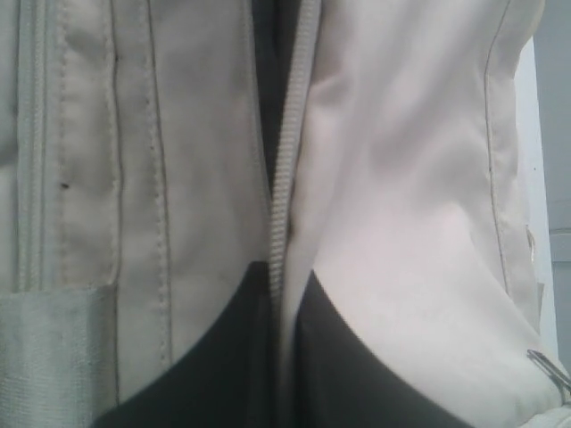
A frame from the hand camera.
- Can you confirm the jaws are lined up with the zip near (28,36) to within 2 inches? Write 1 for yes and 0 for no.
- 0
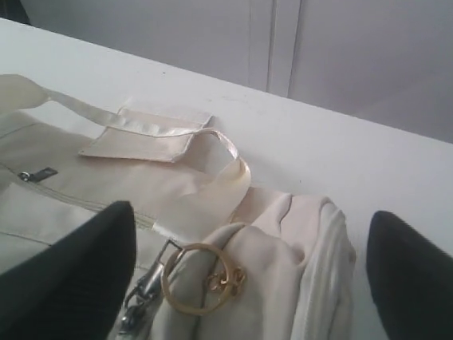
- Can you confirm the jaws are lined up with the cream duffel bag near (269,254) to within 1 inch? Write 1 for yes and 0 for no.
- 0
